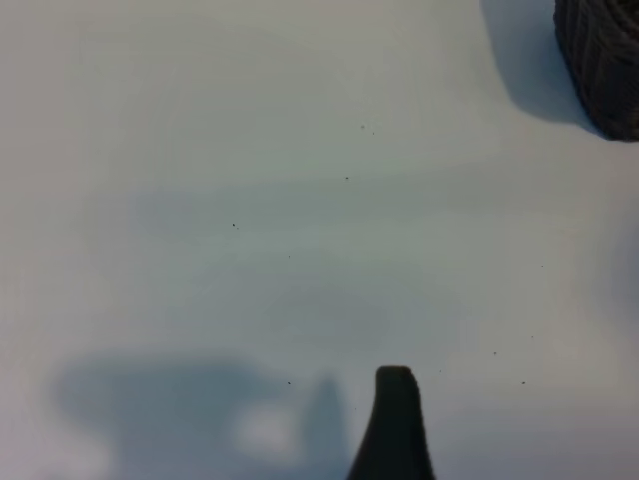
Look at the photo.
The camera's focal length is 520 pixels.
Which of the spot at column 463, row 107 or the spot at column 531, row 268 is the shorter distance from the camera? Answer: The spot at column 531, row 268 sits closer.
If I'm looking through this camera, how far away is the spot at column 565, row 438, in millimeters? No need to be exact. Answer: Close to 252mm.
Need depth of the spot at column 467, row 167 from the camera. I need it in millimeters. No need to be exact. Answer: 315mm or so.
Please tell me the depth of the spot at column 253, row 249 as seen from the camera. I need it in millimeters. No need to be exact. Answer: Its depth is about 296mm.
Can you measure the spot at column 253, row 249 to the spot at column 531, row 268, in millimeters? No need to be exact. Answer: That's roughly 156mm.
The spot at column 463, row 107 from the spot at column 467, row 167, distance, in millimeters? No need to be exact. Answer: Close to 45mm.
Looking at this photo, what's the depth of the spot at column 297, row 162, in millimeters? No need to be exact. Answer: 319mm.
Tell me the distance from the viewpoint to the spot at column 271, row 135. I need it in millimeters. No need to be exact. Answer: Roughly 328mm from the viewpoint.
